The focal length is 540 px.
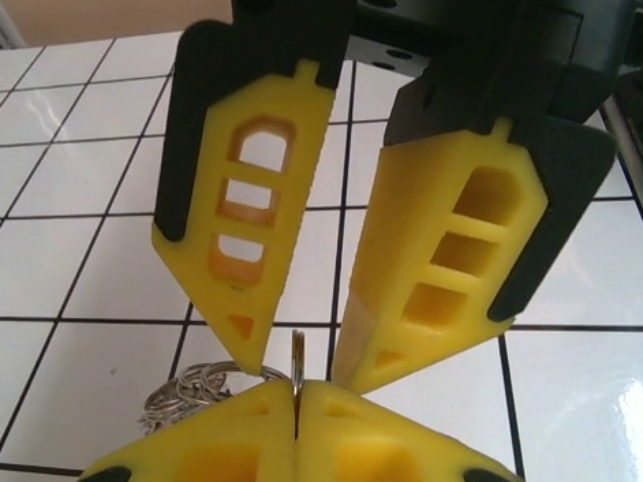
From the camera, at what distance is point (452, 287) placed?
0.103m

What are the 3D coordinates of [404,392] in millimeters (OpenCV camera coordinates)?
(47, 85, 313)

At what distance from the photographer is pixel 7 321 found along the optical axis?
1.264 feet

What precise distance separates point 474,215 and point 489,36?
0.033 metres

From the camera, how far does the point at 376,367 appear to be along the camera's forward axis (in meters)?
0.112

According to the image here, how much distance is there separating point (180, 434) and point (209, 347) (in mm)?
284

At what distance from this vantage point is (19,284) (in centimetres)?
40.6

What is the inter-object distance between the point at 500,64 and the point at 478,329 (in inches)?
1.98

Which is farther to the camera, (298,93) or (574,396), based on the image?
(574,396)

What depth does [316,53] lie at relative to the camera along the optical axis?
84 mm

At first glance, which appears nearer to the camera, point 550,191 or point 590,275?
point 550,191

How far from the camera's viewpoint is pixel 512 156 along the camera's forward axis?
92 millimetres

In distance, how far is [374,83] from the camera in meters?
0.499

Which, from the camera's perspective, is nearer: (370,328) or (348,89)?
(370,328)

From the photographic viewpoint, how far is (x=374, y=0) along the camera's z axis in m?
0.097

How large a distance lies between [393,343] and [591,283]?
27.6cm

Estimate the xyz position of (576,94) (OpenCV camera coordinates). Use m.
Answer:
(0.041, -0.024, 0.088)

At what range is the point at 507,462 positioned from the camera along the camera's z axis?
0.930ft

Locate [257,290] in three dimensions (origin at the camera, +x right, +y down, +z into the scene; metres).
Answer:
(-0.012, 0.009, 0.102)

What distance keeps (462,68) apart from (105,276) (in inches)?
14.12

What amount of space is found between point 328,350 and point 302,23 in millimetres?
272

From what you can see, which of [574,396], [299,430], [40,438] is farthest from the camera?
[40,438]

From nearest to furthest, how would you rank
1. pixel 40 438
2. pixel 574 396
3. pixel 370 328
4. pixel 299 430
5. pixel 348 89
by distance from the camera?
pixel 299 430 → pixel 370 328 → pixel 574 396 → pixel 40 438 → pixel 348 89
